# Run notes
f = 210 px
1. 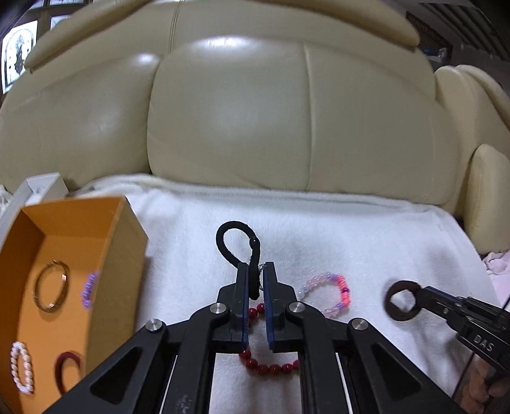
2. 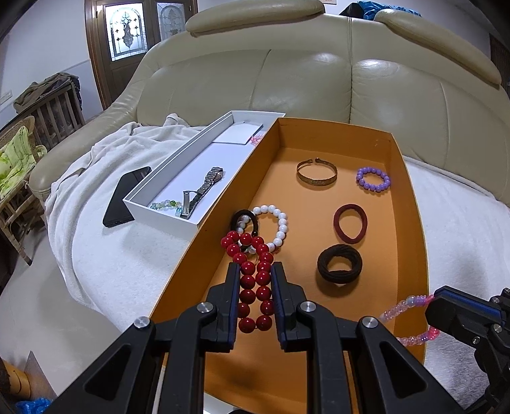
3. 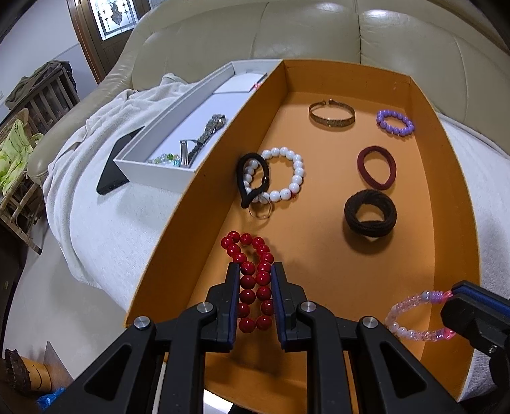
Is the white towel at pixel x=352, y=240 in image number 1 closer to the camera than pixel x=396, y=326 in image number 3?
No
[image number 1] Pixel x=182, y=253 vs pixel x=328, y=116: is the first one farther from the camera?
No
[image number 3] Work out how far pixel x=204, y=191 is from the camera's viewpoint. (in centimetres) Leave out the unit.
14.8
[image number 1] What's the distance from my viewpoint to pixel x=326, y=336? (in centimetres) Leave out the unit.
6.1
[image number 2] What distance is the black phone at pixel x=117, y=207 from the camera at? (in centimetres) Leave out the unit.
28.5
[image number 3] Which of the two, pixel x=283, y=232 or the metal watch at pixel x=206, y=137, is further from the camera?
metal watch at pixel x=206, y=137
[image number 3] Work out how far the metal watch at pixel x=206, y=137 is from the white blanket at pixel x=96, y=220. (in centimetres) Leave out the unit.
19.5
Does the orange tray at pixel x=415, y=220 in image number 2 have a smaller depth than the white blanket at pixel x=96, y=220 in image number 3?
Yes
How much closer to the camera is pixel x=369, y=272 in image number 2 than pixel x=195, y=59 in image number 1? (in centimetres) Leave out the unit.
7.7
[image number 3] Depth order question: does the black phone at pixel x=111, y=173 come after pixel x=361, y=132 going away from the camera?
Yes
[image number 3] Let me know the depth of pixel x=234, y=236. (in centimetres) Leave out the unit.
14.4
